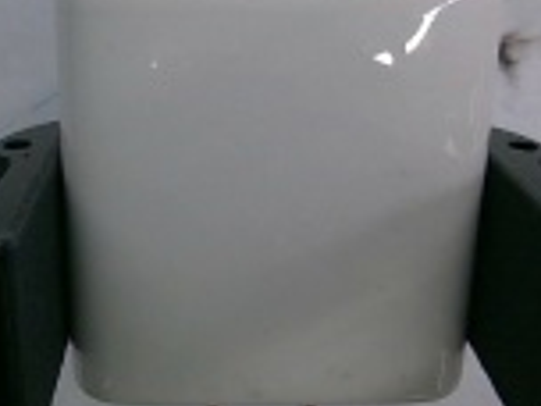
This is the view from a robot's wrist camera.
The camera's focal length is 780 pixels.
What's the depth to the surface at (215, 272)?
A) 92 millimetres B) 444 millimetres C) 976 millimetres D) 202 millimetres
A
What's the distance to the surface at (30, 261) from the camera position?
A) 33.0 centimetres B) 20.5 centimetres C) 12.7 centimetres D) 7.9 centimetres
D
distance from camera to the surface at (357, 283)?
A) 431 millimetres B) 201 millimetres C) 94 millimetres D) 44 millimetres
C
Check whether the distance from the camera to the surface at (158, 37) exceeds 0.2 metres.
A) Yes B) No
B
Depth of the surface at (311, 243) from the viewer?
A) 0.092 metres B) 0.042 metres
A
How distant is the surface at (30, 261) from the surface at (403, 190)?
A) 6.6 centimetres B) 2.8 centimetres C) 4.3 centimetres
C
